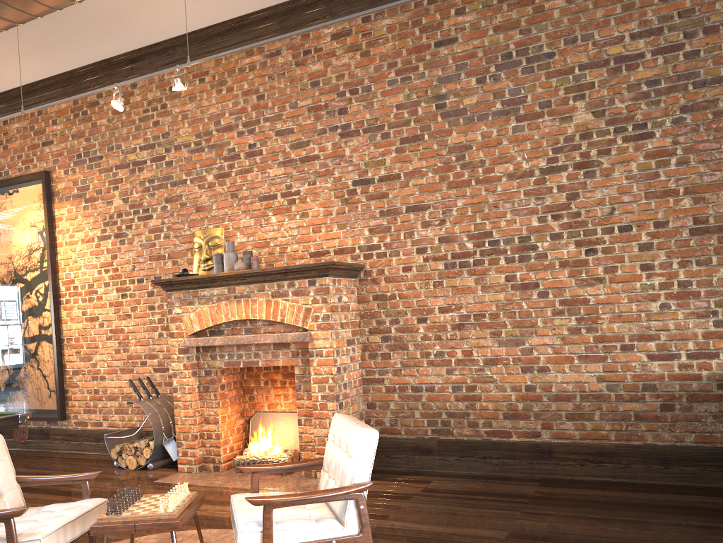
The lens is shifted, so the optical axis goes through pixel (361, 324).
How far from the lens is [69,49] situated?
6547mm

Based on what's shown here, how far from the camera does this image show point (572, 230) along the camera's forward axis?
5.02 m

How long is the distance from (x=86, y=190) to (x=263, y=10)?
2995 millimetres

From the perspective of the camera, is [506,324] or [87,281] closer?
[506,324]

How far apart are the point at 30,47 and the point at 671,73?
20.0 ft

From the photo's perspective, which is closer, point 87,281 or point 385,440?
point 385,440

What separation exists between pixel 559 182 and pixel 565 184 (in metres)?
0.05

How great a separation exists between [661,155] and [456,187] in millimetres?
1600

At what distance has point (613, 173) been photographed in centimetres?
488

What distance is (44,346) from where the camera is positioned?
7.63 meters

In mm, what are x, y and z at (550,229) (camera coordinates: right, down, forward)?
(1536, -777, 5092)

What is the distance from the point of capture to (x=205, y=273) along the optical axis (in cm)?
651

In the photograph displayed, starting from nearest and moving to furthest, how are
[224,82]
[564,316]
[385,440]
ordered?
[564,316] < [385,440] < [224,82]

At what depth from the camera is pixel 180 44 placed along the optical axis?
6470 mm

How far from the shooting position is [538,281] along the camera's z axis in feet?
16.9

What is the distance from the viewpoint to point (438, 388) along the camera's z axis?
555 cm

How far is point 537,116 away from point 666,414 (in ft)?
8.41

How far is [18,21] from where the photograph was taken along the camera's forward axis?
4.51 meters

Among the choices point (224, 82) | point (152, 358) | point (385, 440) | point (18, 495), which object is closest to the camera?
point (18, 495)

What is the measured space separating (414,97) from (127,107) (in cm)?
343

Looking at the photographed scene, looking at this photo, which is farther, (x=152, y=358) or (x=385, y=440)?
(x=152, y=358)

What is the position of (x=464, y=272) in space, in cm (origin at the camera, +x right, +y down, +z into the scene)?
(89, -45, 541)

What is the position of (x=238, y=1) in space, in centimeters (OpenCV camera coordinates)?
(-113, -299, 580)
